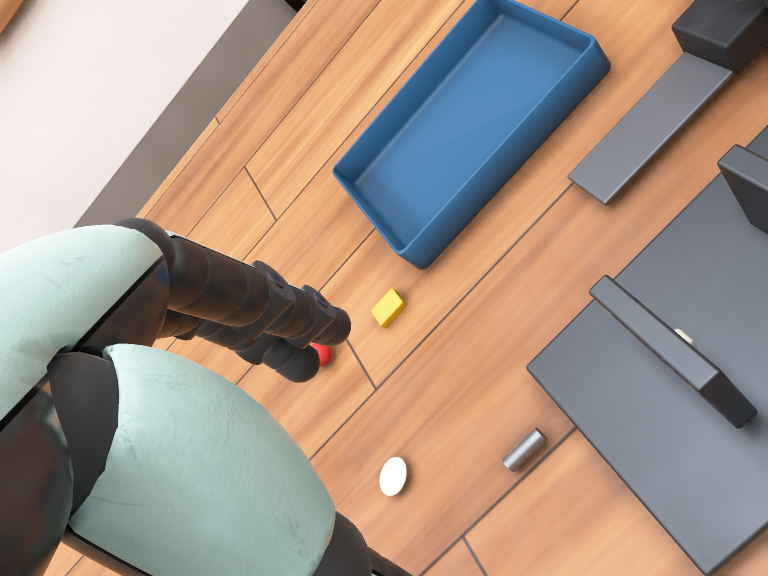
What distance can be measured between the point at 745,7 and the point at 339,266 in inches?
14.81

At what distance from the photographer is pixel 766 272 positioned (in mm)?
363

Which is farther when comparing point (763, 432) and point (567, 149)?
point (567, 149)

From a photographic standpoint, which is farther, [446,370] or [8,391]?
[446,370]

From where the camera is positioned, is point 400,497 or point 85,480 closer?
point 85,480

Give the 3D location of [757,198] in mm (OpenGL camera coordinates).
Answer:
(186, 45, -331)

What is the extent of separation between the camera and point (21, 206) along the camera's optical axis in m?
1.06

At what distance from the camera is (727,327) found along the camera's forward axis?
0.36 m

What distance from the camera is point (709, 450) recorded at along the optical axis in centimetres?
34.5

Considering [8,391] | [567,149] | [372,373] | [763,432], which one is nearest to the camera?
[8,391]

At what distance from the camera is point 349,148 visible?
637 mm

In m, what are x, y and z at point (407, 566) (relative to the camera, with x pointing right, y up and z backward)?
(0.016, -0.188, -0.447)

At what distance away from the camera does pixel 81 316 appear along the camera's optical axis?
81 mm

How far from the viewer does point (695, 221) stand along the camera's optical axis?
1.318ft

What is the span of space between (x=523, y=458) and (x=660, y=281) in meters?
0.14

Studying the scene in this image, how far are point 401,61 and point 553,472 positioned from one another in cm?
46.9

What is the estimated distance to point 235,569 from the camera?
7.8 cm

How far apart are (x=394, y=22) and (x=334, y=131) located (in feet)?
0.47

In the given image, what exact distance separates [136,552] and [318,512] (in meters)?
0.02

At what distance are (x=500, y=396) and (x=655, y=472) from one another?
0.396 feet

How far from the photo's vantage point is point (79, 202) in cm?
109.2

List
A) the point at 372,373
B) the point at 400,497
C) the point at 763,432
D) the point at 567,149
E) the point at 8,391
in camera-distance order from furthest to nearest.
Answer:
the point at 372,373, the point at 567,149, the point at 400,497, the point at 763,432, the point at 8,391

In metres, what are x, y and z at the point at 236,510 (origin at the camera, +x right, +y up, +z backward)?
(-0.017, -0.026, -0.077)
